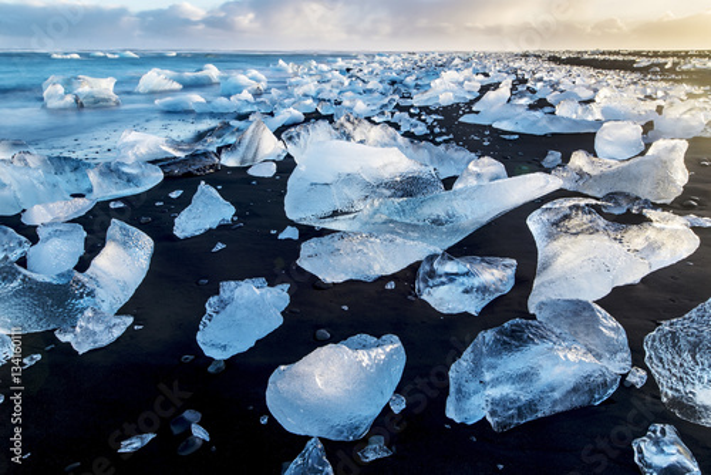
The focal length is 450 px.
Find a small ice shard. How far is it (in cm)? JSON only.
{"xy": [524, 376], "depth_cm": 121.1}
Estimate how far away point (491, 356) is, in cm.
125.9
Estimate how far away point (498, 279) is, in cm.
164.4
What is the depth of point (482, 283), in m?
1.598
